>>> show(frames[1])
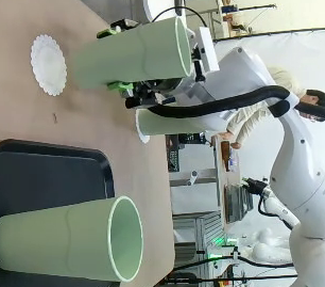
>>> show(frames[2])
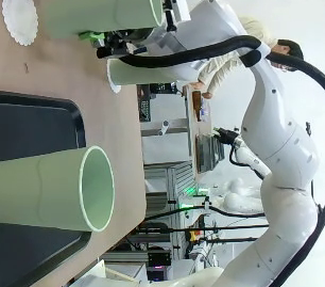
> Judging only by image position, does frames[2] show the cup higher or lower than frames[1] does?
higher
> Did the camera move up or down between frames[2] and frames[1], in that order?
up
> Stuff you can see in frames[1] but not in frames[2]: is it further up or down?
up
